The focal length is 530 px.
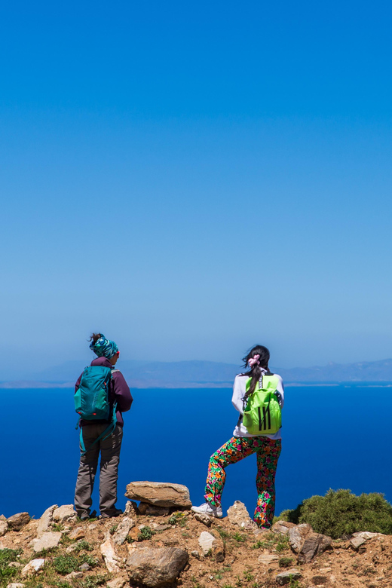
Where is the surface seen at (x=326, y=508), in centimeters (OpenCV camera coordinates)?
(211, 346, 857)

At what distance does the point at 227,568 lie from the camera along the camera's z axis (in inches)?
248

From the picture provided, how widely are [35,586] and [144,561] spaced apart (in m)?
1.29

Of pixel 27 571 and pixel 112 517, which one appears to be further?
pixel 112 517

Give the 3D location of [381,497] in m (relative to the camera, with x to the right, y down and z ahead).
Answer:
(3.11, 3.40, 8.90)

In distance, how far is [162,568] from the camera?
5.81 metres

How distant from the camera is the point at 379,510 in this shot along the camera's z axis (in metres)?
8.45

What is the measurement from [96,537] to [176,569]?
1.60m

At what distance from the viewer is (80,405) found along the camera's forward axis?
7797mm

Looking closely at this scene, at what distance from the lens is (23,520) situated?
809cm

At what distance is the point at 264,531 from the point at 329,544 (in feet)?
3.62

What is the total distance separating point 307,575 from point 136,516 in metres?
2.63

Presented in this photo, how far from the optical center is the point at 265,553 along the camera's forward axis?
6559mm

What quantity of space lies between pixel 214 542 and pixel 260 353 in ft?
8.37

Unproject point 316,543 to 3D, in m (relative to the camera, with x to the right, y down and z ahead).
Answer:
(1.45, 2.98, 6.36)

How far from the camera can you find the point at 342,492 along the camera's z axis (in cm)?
934

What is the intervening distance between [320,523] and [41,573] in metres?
4.28

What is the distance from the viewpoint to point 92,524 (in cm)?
740

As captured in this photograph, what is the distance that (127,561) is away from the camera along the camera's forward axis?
19.7ft

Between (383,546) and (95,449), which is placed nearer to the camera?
(383,546)

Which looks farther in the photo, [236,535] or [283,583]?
[236,535]
